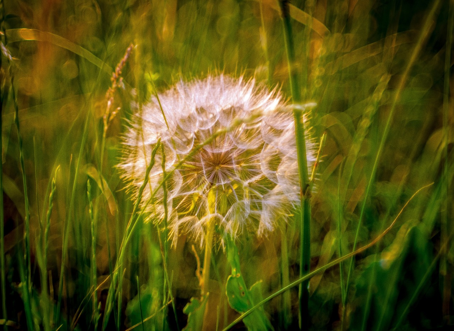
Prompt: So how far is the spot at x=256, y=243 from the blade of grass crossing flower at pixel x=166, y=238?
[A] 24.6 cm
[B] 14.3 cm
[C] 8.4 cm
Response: C

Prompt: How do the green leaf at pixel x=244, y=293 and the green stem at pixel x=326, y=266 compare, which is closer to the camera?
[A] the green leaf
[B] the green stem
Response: B

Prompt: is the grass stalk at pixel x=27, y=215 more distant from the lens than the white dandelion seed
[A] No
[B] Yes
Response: A

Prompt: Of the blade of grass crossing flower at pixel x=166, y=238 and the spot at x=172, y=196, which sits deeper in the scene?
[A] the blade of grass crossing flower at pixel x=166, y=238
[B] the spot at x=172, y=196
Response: B

